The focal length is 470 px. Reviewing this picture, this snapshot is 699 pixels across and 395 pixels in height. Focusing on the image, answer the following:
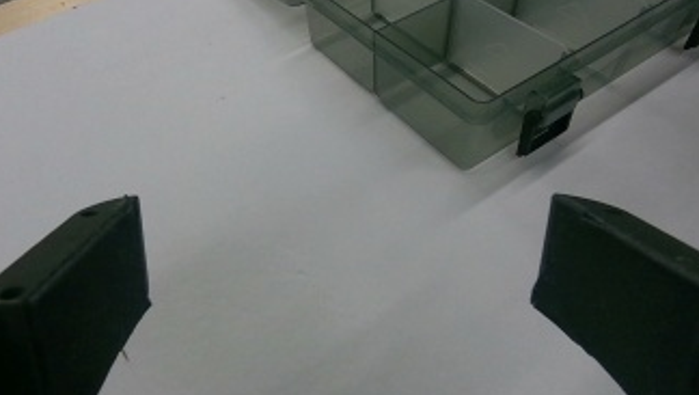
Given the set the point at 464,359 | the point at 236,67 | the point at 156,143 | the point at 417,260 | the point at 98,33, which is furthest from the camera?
the point at 98,33

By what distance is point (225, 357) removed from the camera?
0.166 m

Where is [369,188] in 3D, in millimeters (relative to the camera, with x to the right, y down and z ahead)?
(9, -4, 210)

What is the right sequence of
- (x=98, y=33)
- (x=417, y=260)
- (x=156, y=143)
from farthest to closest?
(x=98, y=33) → (x=156, y=143) → (x=417, y=260)

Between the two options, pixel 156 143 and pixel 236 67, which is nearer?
pixel 156 143

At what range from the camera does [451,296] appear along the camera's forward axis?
0.179 m

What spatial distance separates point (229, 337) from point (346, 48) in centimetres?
15.3

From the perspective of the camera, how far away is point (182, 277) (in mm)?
185

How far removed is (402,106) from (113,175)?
0.144 meters

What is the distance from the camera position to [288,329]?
0.172 metres

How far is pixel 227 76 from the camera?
26.1cm

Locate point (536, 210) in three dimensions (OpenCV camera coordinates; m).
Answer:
(0.076, 0.005, 0.201)

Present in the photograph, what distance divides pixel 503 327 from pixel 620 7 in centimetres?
15.4

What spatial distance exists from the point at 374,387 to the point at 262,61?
189mm

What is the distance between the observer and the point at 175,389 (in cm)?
15.9

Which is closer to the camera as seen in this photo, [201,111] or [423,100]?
[423,100]

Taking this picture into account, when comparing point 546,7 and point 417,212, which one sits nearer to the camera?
point 417,212

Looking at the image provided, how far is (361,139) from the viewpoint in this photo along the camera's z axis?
0.749 ft

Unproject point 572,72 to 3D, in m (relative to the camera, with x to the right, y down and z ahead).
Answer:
(0.089, -0.051, 0.195)

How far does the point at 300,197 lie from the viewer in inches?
8.18

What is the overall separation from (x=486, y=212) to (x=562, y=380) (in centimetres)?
6.8

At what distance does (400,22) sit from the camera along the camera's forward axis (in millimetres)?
217

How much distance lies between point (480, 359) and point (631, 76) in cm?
17.3
